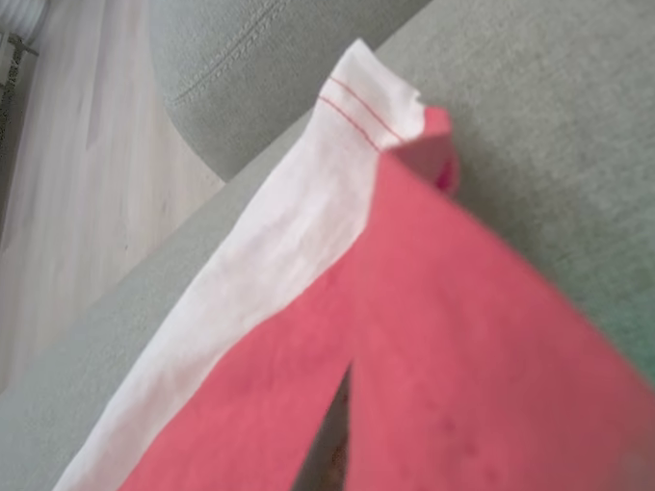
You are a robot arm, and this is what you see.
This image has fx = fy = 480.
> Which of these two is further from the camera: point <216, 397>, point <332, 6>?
point <332, 6>
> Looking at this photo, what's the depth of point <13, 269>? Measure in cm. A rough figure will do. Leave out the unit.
185
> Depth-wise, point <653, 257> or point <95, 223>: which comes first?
point <653, 257>
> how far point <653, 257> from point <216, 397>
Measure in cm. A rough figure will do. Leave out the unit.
10
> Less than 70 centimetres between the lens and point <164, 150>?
no
